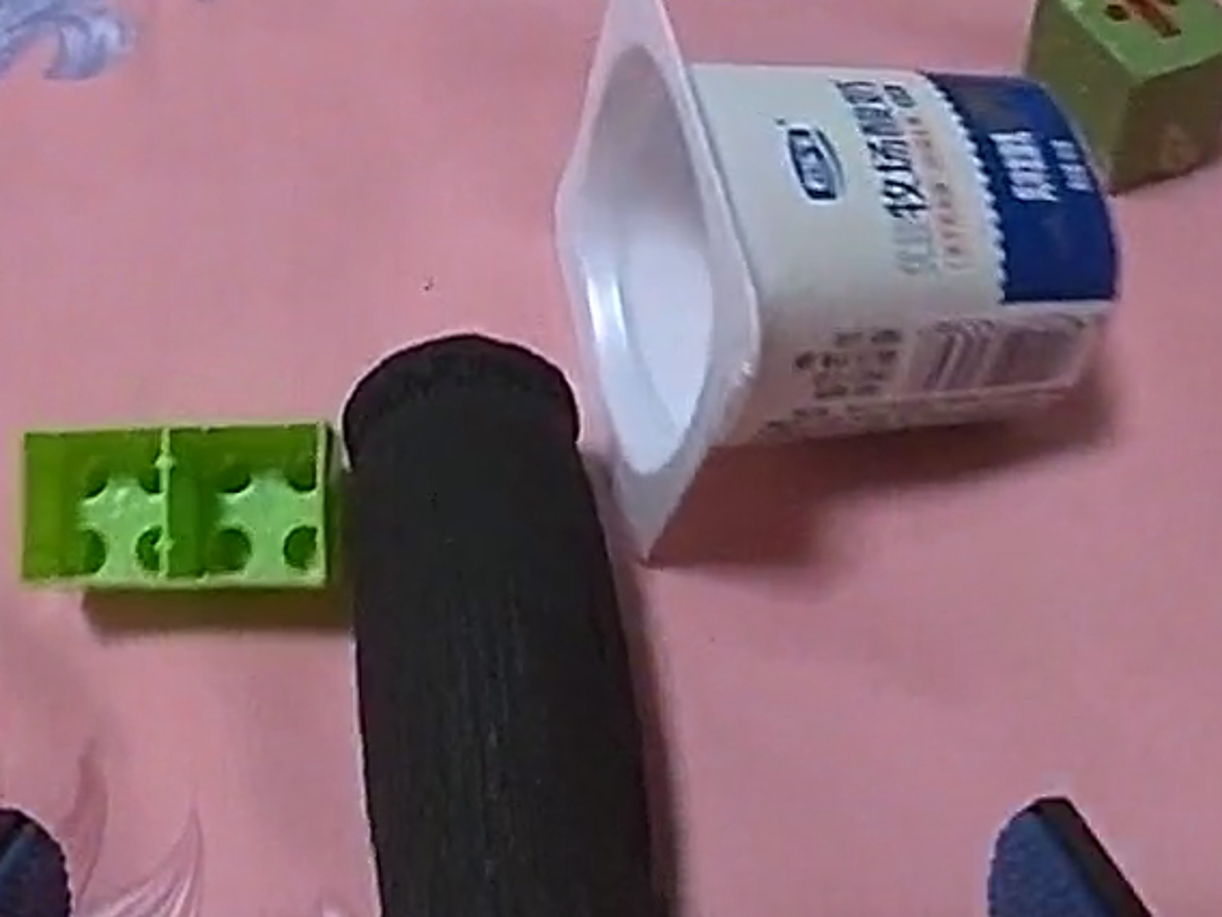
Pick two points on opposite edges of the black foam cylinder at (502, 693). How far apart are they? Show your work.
Real span: about 3.1 cm
Endpoints: (359, 702), (636, 686)
Apparent span = sqrt((636 - 359)^2 + (702 - 686)^2) = 277 px
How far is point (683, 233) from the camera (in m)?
0.156
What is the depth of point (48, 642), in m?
0.173
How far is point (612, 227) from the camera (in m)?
0.175
